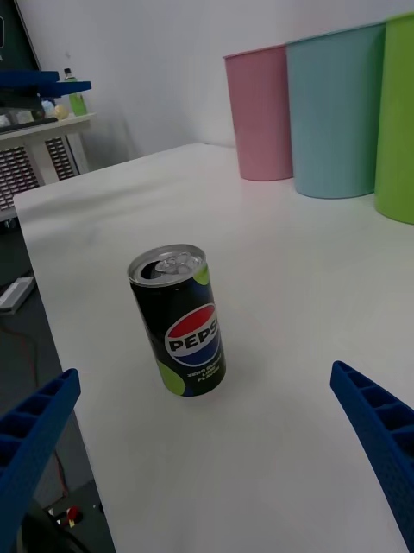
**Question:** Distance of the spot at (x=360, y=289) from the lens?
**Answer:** 32.8 cm from the camera.

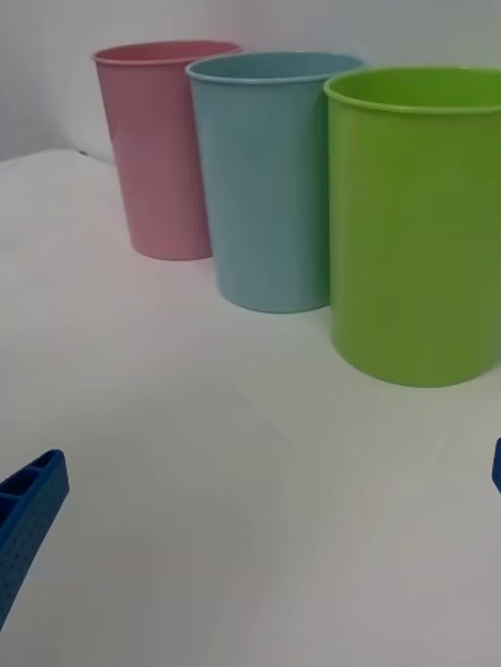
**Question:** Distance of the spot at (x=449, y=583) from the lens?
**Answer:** 32.1 cm from the camera.

